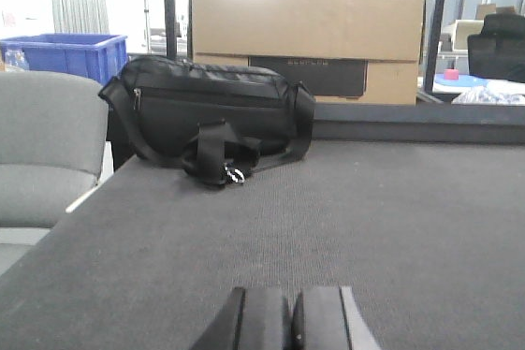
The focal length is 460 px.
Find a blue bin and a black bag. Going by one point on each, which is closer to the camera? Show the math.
Blue bin: at (65, 53), depth ≈ 136.0 cm
Black bag: at (204, 114), depth ≈ 76.2 cm
Comparison: 76.2 < 136.0
Answer: black bag
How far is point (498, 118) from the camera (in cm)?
91.3
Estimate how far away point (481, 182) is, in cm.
70.4
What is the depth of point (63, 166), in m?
1.136
